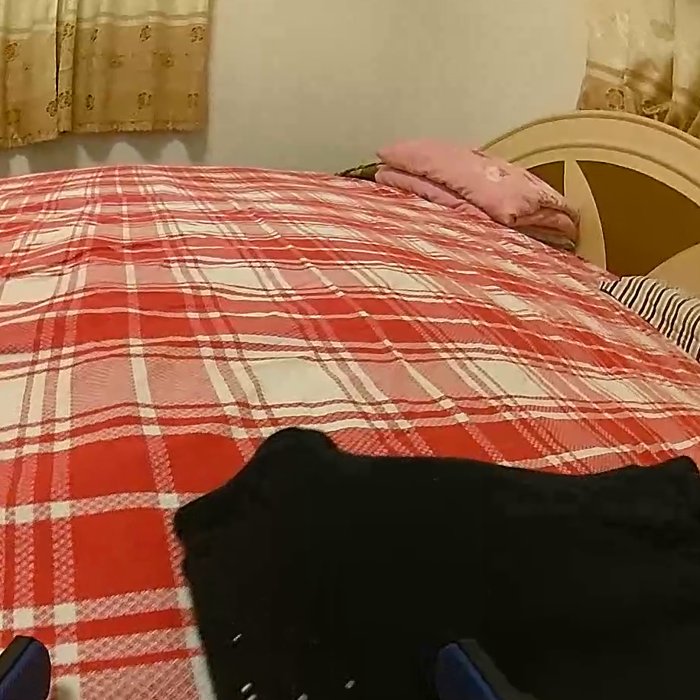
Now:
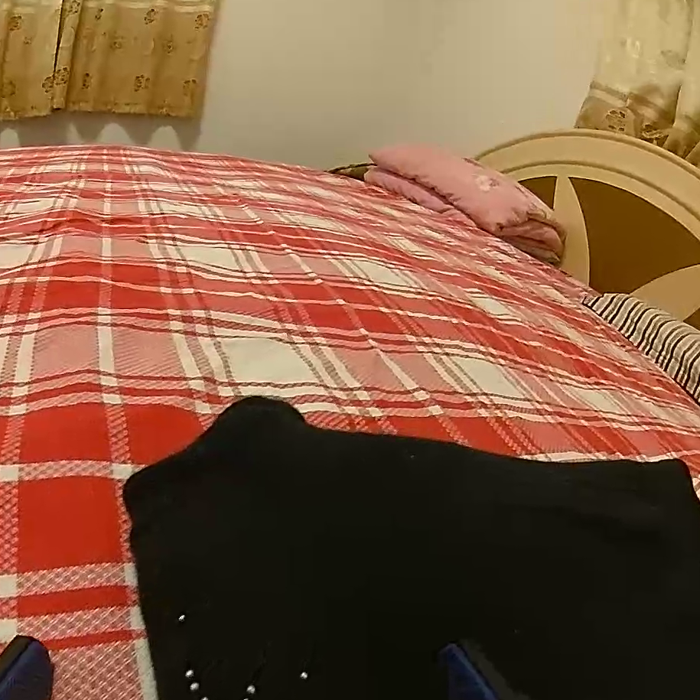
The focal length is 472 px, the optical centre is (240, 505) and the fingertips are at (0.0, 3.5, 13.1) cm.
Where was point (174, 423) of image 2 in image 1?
[213, 451]
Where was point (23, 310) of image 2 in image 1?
[56, 345]
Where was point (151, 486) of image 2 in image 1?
[197, 515]
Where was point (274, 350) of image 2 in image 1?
[303, 369]
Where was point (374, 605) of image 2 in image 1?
[412, 617]
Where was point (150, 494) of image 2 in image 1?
[197, 523]
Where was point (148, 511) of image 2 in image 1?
[197, 538]
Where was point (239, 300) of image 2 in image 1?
[265, 320]
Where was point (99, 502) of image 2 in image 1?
[150, 532]
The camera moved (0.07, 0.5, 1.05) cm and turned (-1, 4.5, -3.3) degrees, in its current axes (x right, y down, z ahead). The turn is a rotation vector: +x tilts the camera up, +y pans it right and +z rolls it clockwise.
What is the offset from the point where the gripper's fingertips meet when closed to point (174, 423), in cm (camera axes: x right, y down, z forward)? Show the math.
Same point in image 1: (213, 451)
Lens distortion: small
Without the rotation = (213, 451) rotated by (1, -4.5, 3.3) degrees = (179, 440)
Shift in y = 440 − 423 = 17 px
Pixels from centre = 440 − 505 = -65 px
Depth = (focal length × move down − pixels from centre × move ahead) / shift = (472 × 0.5 − (-65) × 1.05) / 17 = (236 − (-68.25)) / 17 = 304.25 / 17 = 17.9 cm
Right of the camera = (x − centre x) × depth / focal length = (174 − 240) × 17.9 / 472 = -2.5 cm
Down from the camera = (y − centre y) × depth / focal length = (423 − 505) × 17.9 / 472 = -3.1 cm
From the fingertips = (right, down, depth) − fingertips = (-2.5, -3.1, 17.9) − (0.0, 3.5, 13.1) = (-2.5, -6.6, 4.8) cm
Would the fingertips close on that exact spot? no
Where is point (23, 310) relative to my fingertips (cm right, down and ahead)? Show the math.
Same point in image 1: (56, 345)
Lens distortion: too large to triangulate
Depth ≈ 22.3 cm
Right of the camera ≈ -11.9 cm
Down from the camera ≈ -10.7 cm
From the fingertips = (right, down, depth) − fingertips = (-11.9, -10.7, 22.3) − (0.0, 3.5, 13.1) = (-11.9, -14.2, 9.2) cm
Would the fingertips close on that exact spot? no
